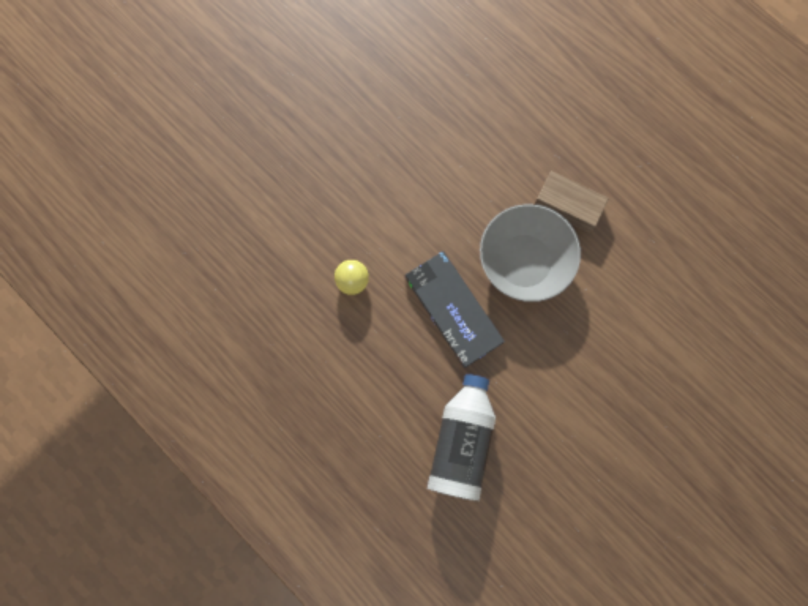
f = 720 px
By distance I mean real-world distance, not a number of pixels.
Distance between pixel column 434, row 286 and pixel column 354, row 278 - 10cm
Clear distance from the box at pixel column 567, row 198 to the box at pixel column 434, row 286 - 14cm
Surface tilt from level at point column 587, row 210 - 1°
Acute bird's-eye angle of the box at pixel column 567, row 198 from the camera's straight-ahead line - 64°
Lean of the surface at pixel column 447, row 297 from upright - 90°
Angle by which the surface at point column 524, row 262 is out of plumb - 90°
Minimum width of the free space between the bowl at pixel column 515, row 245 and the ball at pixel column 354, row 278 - 14cm
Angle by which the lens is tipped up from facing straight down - 12°
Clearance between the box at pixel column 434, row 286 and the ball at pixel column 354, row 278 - 5cm
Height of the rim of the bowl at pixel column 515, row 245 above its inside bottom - 4cm
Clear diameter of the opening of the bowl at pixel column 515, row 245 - 12cm
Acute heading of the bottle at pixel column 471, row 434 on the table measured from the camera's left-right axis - 77°
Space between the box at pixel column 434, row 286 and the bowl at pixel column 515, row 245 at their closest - 3cm
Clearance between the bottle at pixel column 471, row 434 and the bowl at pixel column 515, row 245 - 10cm
